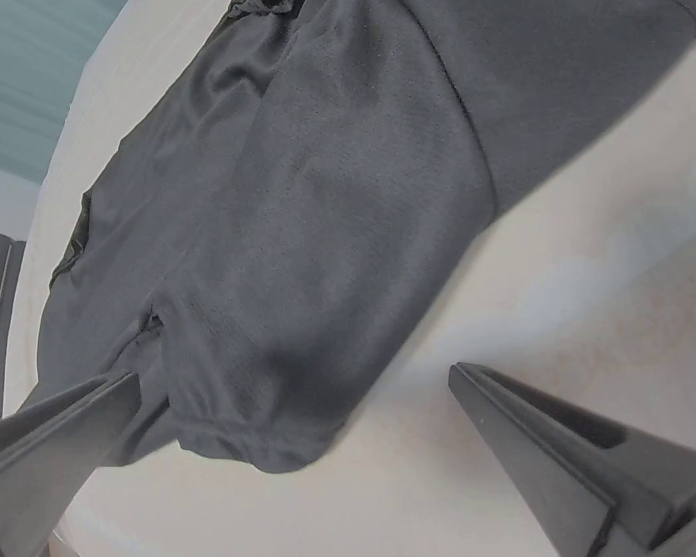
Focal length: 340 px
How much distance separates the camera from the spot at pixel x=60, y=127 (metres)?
1.402 m
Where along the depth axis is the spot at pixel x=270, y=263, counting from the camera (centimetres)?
13.1 cm
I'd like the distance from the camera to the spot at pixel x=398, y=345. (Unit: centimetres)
11.1 cm
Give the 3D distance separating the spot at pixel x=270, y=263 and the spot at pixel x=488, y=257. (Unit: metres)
0.078 m
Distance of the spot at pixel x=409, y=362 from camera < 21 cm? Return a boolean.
True
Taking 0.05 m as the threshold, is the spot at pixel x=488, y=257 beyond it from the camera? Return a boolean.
True
